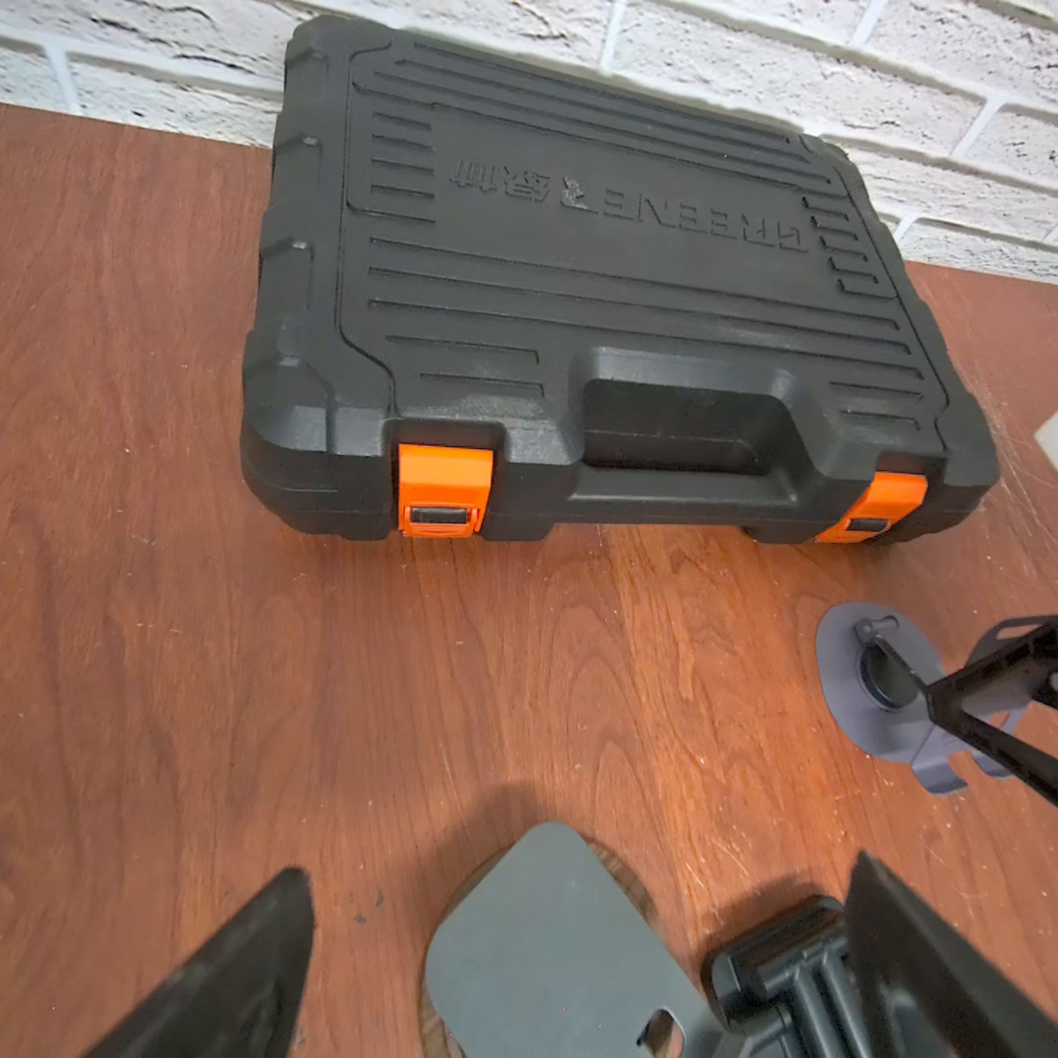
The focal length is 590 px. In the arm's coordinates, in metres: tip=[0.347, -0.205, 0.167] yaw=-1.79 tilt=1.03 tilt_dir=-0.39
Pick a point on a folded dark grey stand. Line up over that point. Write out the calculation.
Folded dark grey stand: at (538, 945)
Spot straight below the gripper: (482, 903)
Offset right in the image ≈ 0.020 m
Offset up in the image ≈ -0.012 m
Image right, in the arm's axes = (cos(yaw), sin(yaw)) = (cos(-1.79), sin(-1.79)) = (-0.217, -0.976)
Image up, in the arm's axes = (-sin(yaw), cos(yaw)) = (0.976, -0.217)
Move = offset right * image right + offset up * image up = 0.020 * (-0.217, -0.976) + (-0.012) * (0.976, -0.217) = (-0.016, -0.017) m
Target = tip + move = (0.347, -0.205) + (-0.016, -0.017) = (0.331, -0.222) m
Distance to move = sqrt((-0.016)^2 + (-0.017)^2) = 0.023 m
Lined up before the move (within 0.02 m)? 0.023 >= 0.02, so no
